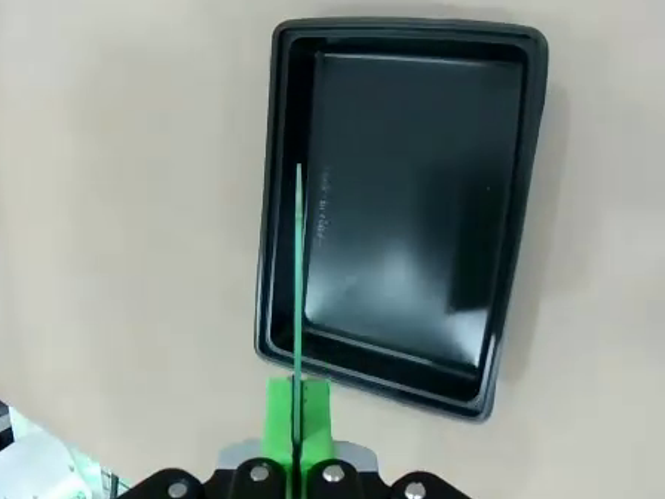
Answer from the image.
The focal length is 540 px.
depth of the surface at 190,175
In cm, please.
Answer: 34.0 cm
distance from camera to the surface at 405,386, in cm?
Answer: 27.0 cm
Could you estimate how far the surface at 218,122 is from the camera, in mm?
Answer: 324 mm
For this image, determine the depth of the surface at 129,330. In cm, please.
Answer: 39.0 cm
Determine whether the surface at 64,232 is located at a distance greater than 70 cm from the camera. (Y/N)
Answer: N
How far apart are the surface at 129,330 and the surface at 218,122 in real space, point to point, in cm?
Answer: 18.1 cm
